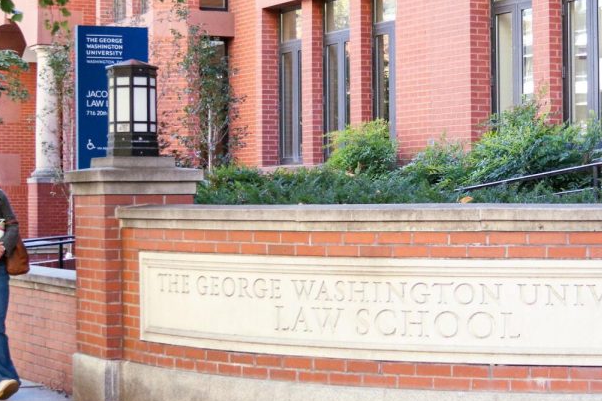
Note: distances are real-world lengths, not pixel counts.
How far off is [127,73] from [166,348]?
6.74 feet

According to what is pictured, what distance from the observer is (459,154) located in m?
16.4

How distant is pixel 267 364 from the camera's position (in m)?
8.70

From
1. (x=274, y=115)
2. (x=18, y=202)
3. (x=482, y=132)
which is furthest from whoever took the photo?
(x=18, y=202)

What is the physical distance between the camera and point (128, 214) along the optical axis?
9663 millimetres

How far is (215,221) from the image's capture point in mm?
8946

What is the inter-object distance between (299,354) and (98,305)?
202cm

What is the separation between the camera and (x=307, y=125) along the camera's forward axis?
21.0 metres

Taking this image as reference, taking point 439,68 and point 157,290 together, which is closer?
point 157,290

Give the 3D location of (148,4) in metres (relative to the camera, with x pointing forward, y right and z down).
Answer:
(24.21, -2.74, -3.52)

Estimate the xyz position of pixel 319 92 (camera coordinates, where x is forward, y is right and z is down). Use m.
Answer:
(20.93, 0.29, -1.69)

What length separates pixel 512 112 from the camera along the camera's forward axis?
15613 mm

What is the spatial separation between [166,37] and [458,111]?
754 cm

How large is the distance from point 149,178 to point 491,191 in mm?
2970

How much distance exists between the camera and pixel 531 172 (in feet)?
46.5

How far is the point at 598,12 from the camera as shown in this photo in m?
15.4

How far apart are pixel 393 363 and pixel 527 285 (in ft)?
3.19

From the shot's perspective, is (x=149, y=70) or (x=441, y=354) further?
(x=149, y=70)

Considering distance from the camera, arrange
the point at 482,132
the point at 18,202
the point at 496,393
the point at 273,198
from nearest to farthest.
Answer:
the point at 496,393
the point at 273,198
the point at 482,132
the point at 18,202

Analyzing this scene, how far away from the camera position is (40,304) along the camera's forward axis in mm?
11554

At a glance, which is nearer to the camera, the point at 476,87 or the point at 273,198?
the point at 273,198

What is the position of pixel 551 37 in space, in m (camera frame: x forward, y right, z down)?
(15.81, 2.97, -1.94)

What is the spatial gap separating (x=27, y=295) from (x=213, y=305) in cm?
338
